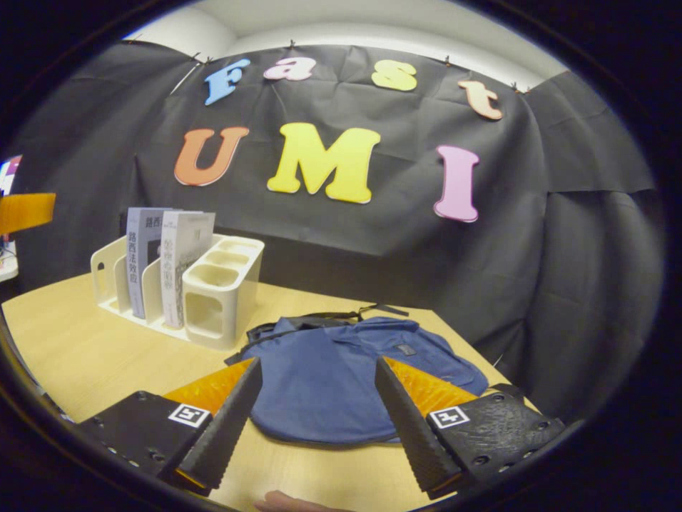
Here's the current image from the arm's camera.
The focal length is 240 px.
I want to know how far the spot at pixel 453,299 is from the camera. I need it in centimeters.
Around 77.7 cm
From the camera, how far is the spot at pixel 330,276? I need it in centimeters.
Around 77.3 cm
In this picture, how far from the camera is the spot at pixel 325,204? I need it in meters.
Around 0.756 m
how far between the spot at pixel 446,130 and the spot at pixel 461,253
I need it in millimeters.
Around 540 mm
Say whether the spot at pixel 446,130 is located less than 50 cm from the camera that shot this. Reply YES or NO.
NO
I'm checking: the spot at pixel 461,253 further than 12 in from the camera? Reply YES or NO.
YES
